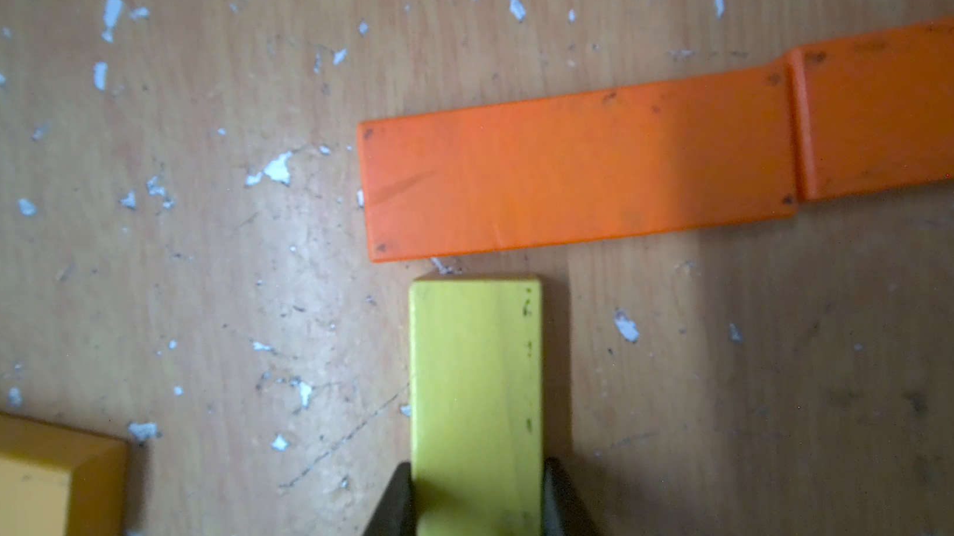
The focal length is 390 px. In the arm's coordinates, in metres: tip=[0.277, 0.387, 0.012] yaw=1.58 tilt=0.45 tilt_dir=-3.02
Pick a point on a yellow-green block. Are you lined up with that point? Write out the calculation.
Yellow-green block: pixel (475, 366)
Going straight down, the gripper lands at: (470, 482)
Error right in the picture ≈ 0.001 m
Error up in the picture ≈ 0.029 m
Picture right, in the arm's axes = (cos(yaw), sin(yaw)) = (cos(1.58), sin(1.58)) = (-0.009, 1.000)
Picture up, in the arm's axes = (-sin(yaw), cos(yaw)) = (-1.000, -0.009)
Move = error right × picture right + error up × picture up = 0.001 × (-0.009, 1.000) + 0.029 × (-1.000, -0.009) = (-0.029, 0.001) m
Goal = tip + move = (0.277, 0.387) + (-0.029, 0.001) = (0.248, 0.388) m
Distance to move = √((-0.029)² + 0.001²) = 0.029 m
Lined up (within 0.02 m)? 0.029 ≥ 0.02, so no
